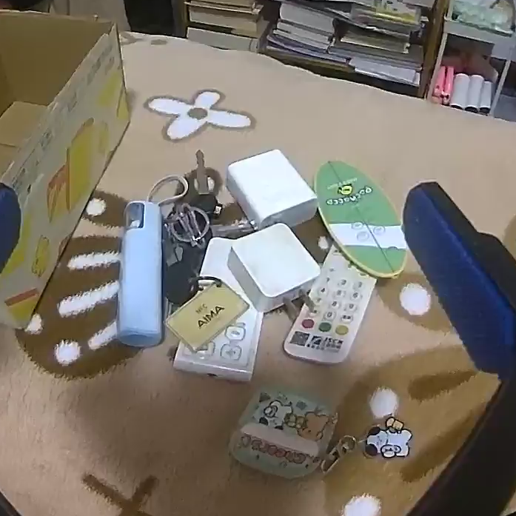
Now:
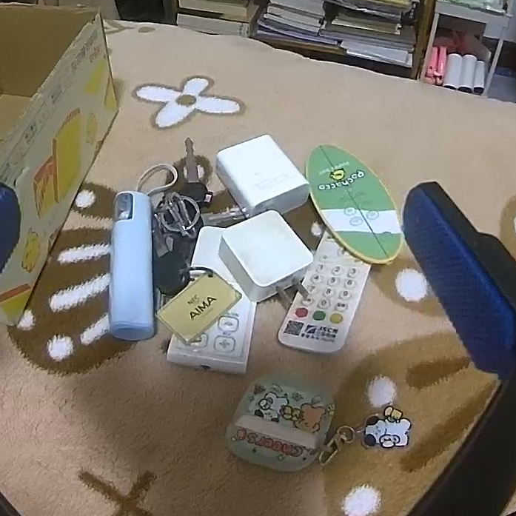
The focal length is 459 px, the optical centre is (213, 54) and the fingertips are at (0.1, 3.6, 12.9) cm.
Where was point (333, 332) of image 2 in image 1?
[338, 343]
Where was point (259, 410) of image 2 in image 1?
[263, 417]
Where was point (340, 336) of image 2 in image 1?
[345, 347]
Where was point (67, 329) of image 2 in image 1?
[75, 334]
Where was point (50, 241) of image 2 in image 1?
[60, 248]
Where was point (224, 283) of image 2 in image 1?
[232, 293]
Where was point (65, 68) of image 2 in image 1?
[81, 78]
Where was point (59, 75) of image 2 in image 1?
[75, 84]
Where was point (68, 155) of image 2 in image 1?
[80, 163]
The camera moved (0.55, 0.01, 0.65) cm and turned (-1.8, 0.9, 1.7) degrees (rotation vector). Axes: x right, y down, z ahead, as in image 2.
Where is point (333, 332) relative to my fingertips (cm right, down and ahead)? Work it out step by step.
In image 1: (338, 343)
Lens distortion: too large to triangulate
Estimated depth ≈ 23.0 cm
Right of the camera ≈ 7.2 cm
Down from the camera ≈ 16.6 cm
Offset = (right, down, depth) - fingertips = (7.2, 16.6, 23.0) - (0.1, 3.6, 12.9) = (7.1, 13.0, 10.1) cm
Between the fingers? no
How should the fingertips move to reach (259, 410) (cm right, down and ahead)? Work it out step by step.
In image 1: (263, 417)
Lens distortion: too large to triangulate
Estimated depth ≈ 19.0 cm
Right of the camera ≈ 2.5 cm
Down from the camera ≈ 19.1 cm
Offset = (right, down, depth) - fingertips = (2.5, 19.1, 19.0) - (0.1, 3.6, 12.9) = (2.4, 15.5, 6.1) cm
Between the fingers? no
